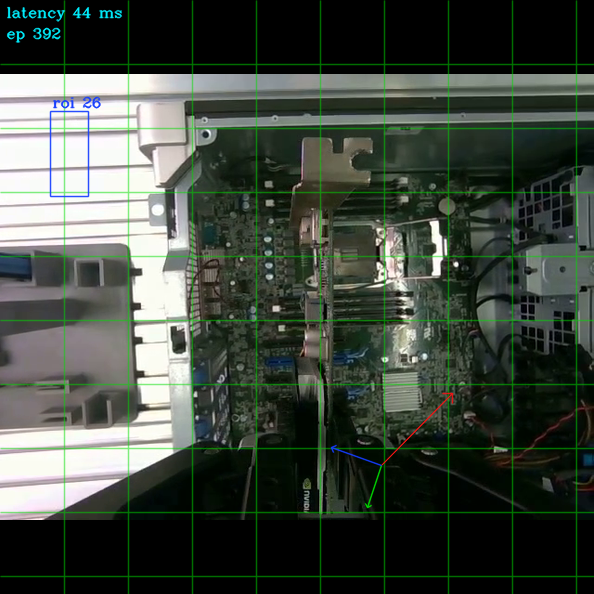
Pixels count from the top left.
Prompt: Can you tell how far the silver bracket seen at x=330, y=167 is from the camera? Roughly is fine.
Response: 12cm

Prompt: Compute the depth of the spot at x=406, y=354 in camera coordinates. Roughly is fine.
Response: 42cm

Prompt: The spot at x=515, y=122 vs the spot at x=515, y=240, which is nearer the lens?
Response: The spot at x=515, y=122

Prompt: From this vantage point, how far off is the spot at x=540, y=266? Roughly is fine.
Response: 34cm

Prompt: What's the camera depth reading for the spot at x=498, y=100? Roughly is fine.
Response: 27cm

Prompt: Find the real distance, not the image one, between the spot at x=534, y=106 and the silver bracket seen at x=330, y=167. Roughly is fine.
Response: 24cm

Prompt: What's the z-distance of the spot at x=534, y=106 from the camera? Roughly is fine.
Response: 27cm

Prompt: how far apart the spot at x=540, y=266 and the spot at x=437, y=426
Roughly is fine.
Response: 21cm

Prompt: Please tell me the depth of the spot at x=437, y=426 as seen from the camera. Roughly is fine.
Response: 43cm

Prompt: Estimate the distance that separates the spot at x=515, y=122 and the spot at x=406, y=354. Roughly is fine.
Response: 25cm

